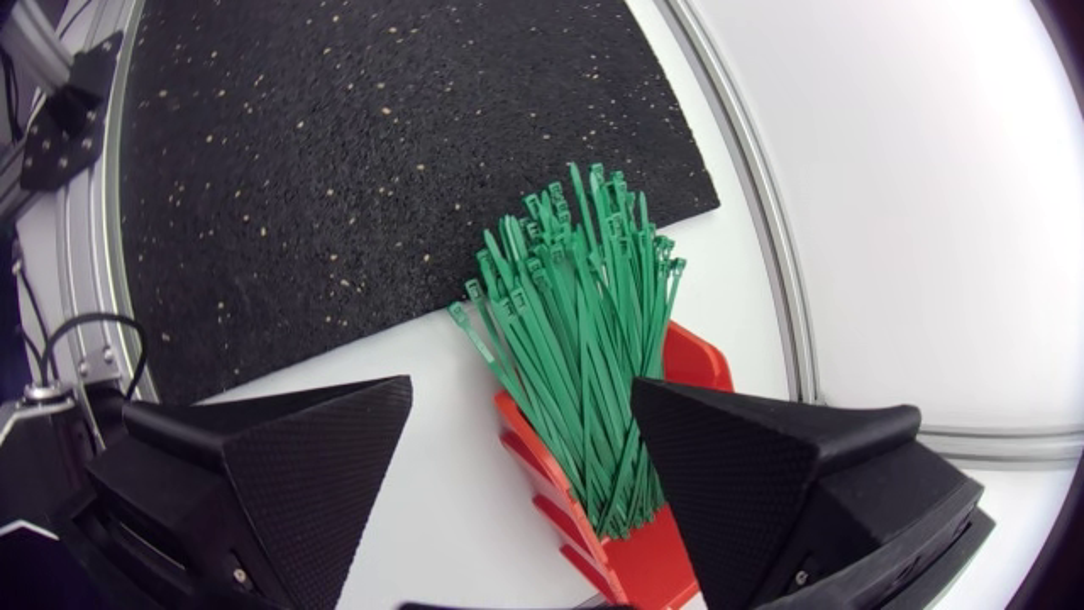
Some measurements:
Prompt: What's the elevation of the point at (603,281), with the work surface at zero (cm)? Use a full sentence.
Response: The point at (603,281) is 9.3cm above the work surface.

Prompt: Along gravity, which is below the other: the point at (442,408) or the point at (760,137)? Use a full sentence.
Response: Of the point at (442,408) and the point at (760,137), the point at (442,408) is lower.

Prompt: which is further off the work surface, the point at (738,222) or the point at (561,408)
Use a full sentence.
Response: Of the point at (738,222) and the point at (561,408), the point at (561,408) is higher.

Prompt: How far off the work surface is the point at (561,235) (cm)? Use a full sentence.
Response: Measured up from the work surface, the point at (561,235) is at 10.2cm.

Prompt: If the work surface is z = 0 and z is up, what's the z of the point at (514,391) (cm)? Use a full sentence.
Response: Measured up from the work surface, the point at (514,391) is at 7.3cm.

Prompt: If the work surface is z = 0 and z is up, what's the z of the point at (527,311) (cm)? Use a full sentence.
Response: Measured up from the work surface, the point at (527,311) is at 9.3cm.

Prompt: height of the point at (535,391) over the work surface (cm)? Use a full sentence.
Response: Relative to the work surface, the height of the point at (535,391) is 7.2cm.

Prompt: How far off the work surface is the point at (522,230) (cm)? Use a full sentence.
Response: Measured up from the work surface, the point at (522,230) is at 8.8cm.

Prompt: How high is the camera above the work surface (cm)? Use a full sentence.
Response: The camera is 29.7cm above the work surface.

